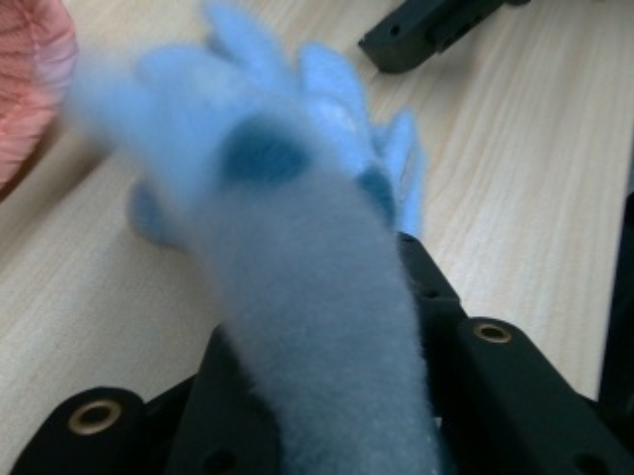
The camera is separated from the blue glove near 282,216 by 0.07 m.
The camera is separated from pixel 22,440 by 0.09 m.
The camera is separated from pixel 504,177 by 0.15 m.
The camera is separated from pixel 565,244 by 0.14 m.
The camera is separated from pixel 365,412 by 0.06 m.
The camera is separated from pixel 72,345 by 0.10 m.
